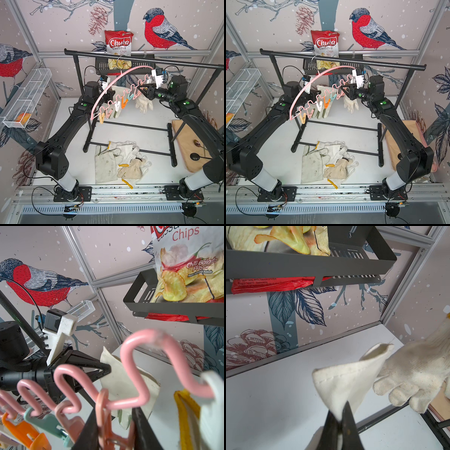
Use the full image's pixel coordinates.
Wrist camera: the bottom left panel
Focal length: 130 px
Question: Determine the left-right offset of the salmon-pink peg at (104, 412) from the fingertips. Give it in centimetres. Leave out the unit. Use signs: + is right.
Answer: -0.8

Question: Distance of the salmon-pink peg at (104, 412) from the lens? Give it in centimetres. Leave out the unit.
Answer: 8.1

